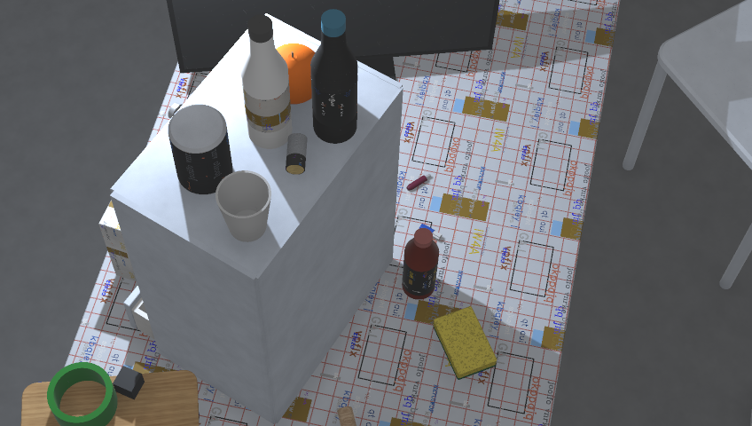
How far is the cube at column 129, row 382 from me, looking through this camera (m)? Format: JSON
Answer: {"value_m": 1.93}
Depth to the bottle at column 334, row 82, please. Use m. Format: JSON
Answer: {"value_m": 1.64}
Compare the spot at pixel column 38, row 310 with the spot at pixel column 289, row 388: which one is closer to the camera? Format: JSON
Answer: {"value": "spot at pixel column 289, row 388"}
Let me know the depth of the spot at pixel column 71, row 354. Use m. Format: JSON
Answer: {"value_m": 2.16}
